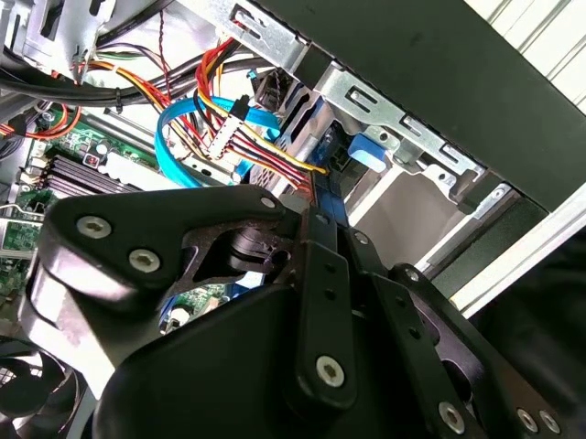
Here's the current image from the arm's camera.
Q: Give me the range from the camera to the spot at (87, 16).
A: approximately 0.201 m
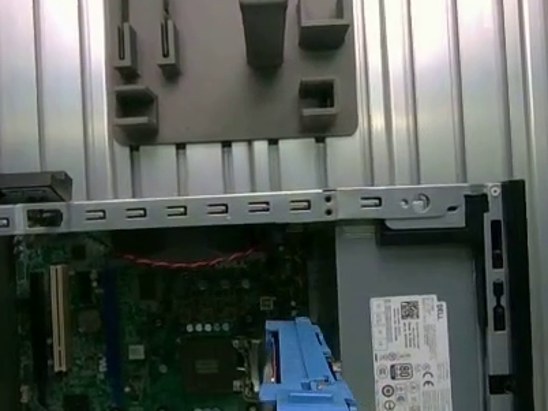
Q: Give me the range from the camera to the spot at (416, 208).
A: approximately 0.291 m
